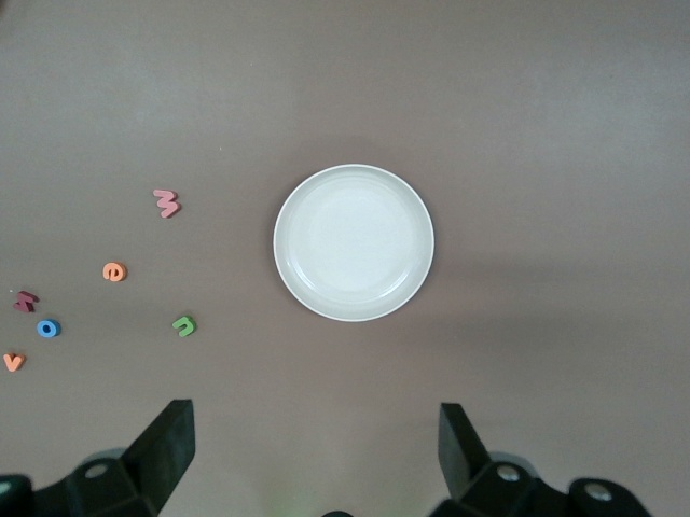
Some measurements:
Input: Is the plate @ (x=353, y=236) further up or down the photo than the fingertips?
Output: Up
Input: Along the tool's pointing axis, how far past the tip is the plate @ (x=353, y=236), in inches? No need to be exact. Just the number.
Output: 15
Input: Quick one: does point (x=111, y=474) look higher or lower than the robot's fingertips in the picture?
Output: Lower
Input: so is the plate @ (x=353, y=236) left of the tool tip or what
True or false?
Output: False
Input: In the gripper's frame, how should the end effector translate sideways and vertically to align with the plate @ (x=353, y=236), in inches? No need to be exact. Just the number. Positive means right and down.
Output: 1, -2
